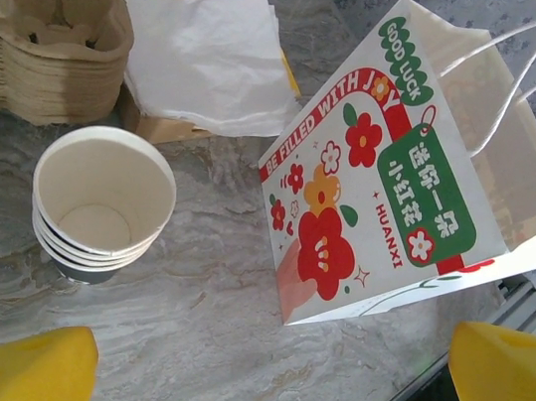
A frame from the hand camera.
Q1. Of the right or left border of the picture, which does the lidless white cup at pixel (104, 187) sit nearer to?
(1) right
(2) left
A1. 2

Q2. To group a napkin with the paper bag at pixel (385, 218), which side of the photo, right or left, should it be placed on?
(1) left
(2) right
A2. 2

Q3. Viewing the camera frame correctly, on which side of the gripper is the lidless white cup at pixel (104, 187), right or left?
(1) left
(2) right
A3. 1

